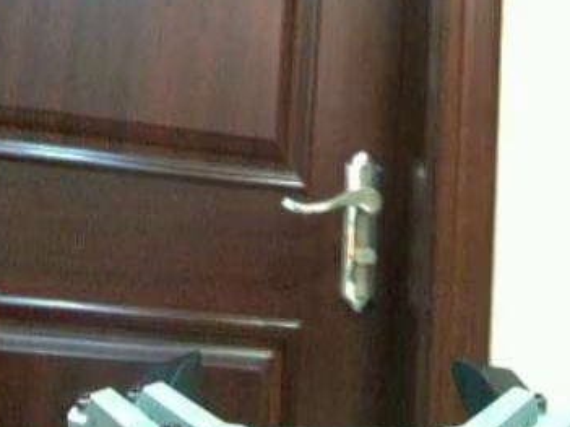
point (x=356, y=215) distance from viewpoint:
65.4 cm.
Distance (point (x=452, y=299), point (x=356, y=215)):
14.4 cm.
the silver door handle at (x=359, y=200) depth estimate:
63.4 cm.
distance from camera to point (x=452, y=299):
56.4 cm.
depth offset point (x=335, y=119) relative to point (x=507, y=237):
8.8 cm.
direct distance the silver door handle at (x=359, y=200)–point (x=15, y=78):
42.9 cm.
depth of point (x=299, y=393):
65.8 cm.
